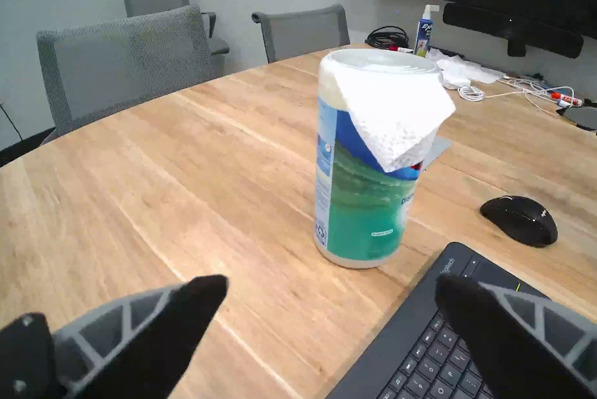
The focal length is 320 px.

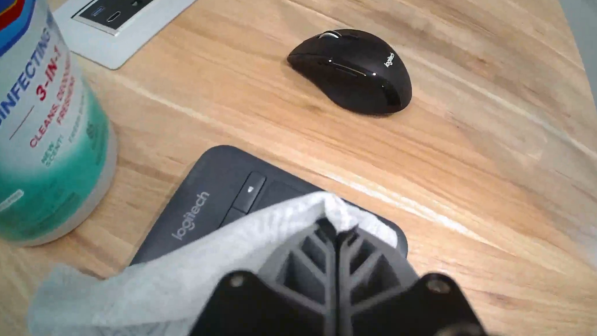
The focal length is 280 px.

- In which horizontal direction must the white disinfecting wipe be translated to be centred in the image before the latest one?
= left
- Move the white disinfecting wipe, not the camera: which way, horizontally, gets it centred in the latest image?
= right
